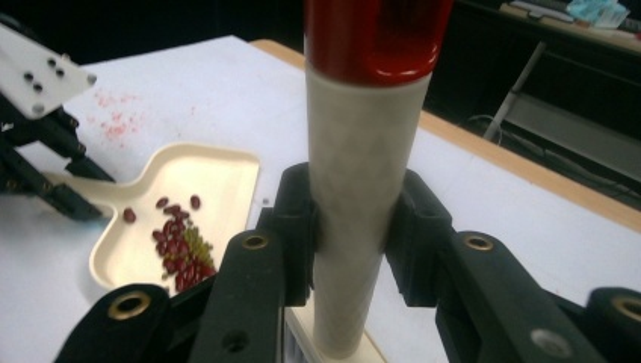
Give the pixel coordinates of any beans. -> (177, 245)
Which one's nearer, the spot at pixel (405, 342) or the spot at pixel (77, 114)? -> The spot at pixel (405, 342).
